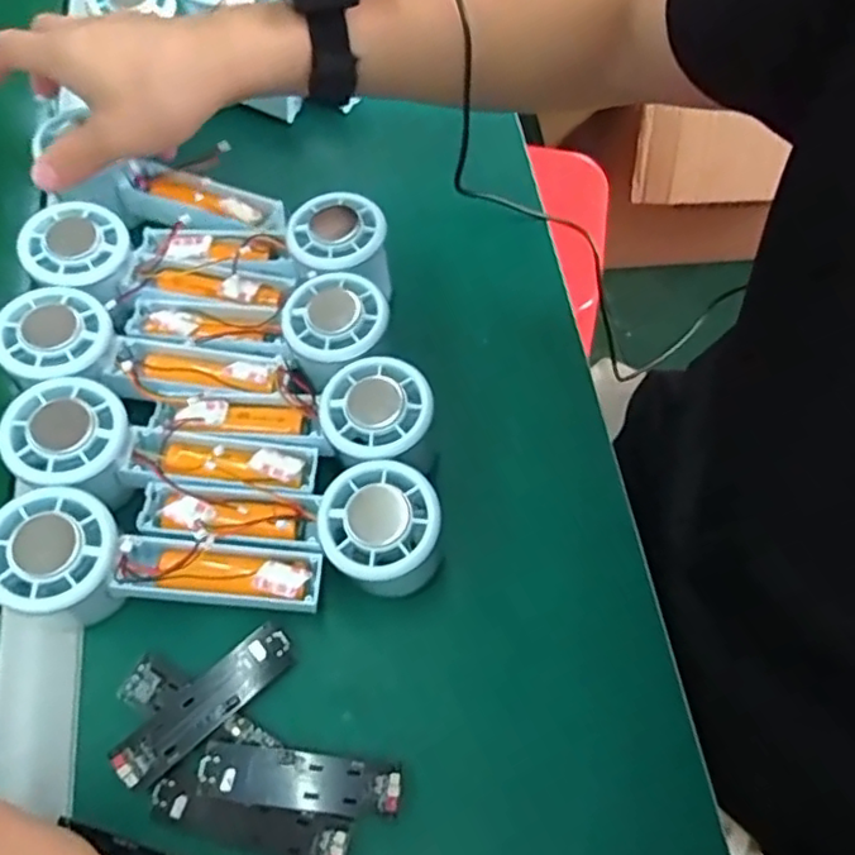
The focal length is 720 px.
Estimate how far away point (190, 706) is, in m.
0.339
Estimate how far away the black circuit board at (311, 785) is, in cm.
33.1
